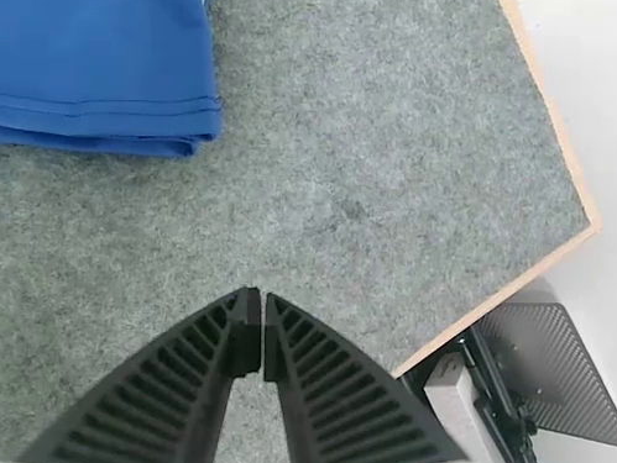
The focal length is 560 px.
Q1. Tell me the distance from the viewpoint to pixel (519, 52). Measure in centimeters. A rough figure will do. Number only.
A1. 42

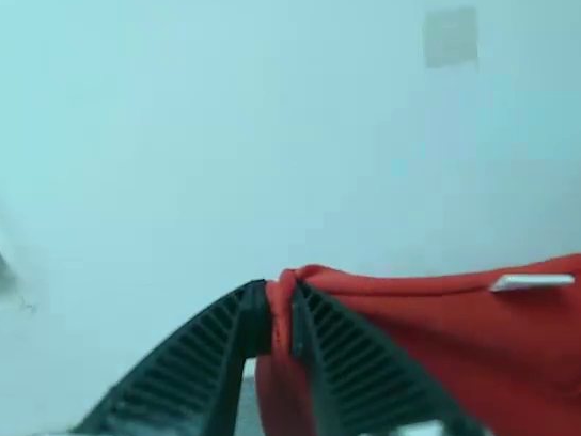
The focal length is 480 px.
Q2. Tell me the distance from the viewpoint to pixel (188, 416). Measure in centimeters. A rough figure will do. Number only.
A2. 9

